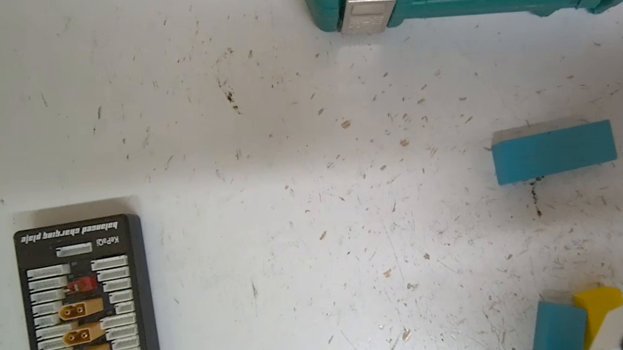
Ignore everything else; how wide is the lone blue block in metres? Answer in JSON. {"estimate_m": 0.029}
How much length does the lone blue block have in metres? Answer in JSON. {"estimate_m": 0.093}
